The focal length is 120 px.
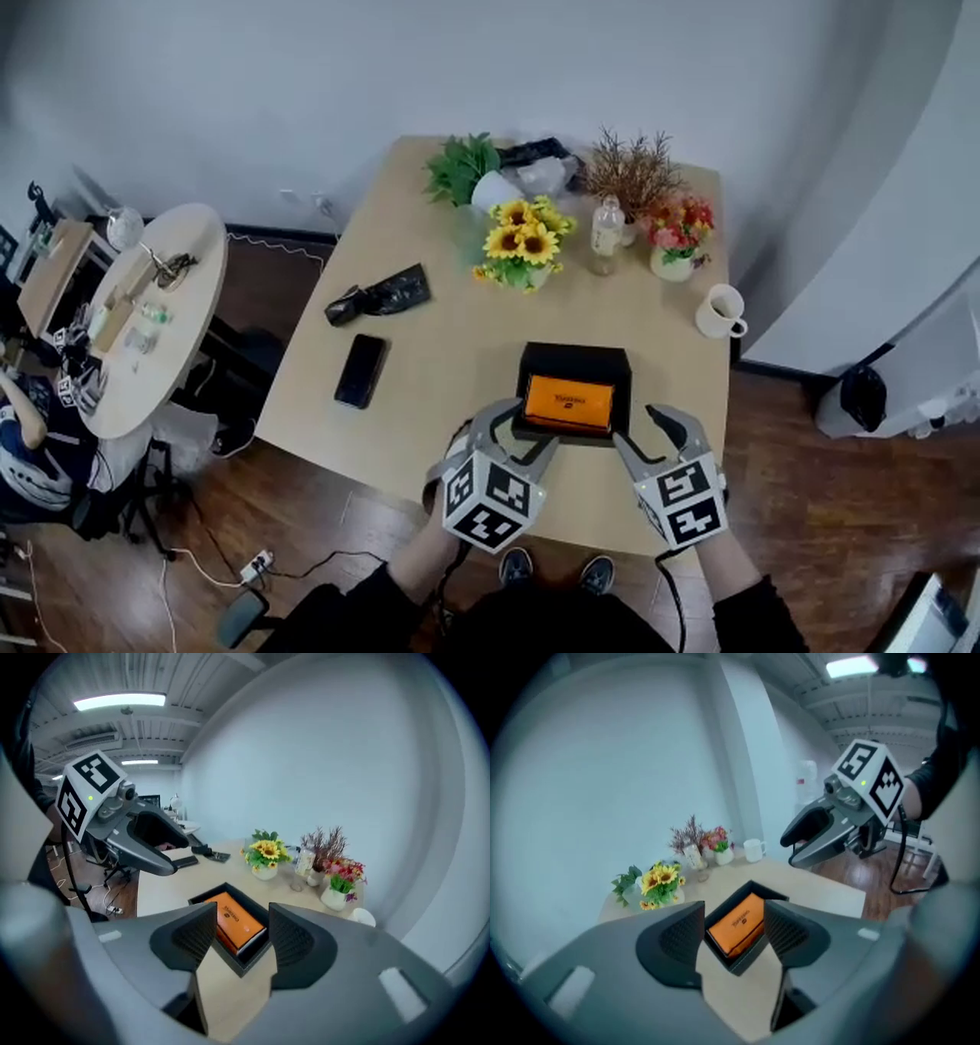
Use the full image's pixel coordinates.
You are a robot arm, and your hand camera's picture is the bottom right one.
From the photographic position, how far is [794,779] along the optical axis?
3.832ft

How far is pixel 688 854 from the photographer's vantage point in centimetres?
46.7

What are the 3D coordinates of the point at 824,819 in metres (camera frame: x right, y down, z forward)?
(0.146, -0.046, 0.157)

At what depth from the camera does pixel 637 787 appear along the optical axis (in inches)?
22.99

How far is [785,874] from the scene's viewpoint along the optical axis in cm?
45.0

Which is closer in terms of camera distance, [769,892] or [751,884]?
[769,892]

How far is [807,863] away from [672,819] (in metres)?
0.875

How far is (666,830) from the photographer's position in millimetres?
773

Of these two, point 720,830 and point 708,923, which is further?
point 720,830

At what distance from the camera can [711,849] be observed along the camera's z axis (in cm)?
55.1

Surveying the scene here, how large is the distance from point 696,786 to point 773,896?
34.98 inches

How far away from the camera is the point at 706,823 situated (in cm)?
94.0

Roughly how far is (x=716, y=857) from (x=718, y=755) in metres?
0.861

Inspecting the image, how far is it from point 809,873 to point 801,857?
355 mm

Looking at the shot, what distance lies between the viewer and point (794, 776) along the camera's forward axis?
1.157 meters

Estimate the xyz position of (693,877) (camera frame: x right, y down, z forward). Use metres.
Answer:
(-0.216, 0.159, 0.579)
